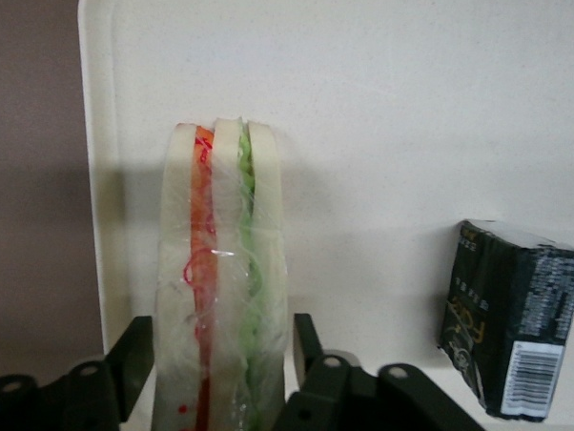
The gap between the jaw tips and the sandwich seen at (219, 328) is about 0.039 m.
The left/right displacement of the small black packet relative to the tool tip is 0.106 m right.
Seen from the wrist camera, the tray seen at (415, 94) is offset from the fingertips by 0.083 m right.
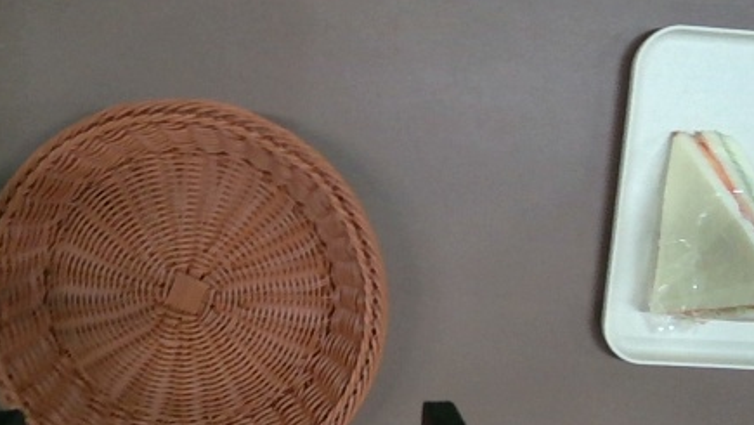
The gap between the jaw tips and the sandwich is about 0.436 m.
The left/right displacement of the round reddish-brown wicker basket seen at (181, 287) relative to the tool tip is 0.090 m left.
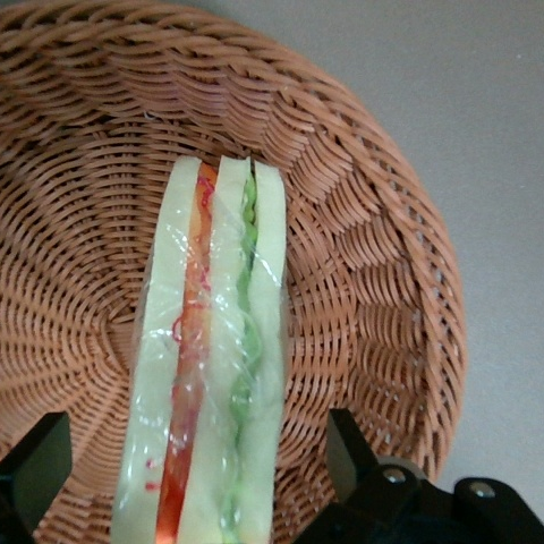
The gap between the jaw tips and the basket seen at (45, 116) is about 0.155 m.
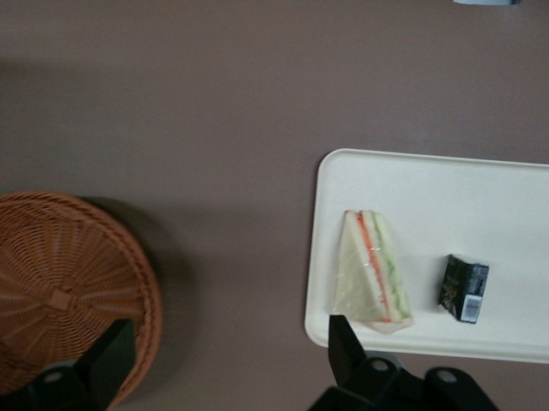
The gap between the jaw tips and the tray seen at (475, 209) is about 0.393 m.
